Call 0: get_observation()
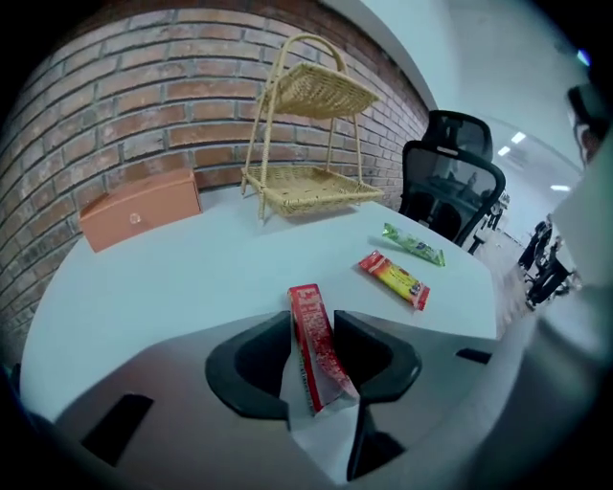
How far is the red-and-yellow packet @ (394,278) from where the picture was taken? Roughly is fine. It's 143 millimetres away.
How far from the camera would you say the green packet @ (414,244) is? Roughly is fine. Depth: 184 millimetres.
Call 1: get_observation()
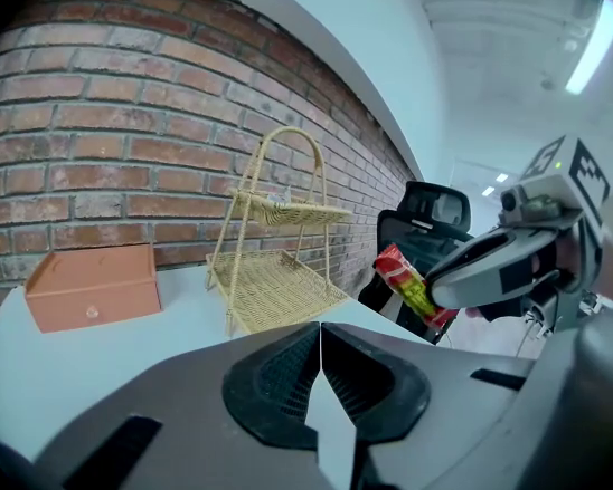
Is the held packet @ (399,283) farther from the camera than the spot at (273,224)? no
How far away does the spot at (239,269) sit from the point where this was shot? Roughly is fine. The spot at (239,269) sits about 397 millimetres away.
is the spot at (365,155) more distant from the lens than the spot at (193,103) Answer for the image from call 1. yes
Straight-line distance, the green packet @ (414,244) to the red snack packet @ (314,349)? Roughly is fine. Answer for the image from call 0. approx 195 millimetres
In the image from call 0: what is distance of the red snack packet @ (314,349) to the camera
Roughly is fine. 81 millimetres from the camera.
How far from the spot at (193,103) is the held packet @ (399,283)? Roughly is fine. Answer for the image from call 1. I'd say 484 millimetres.
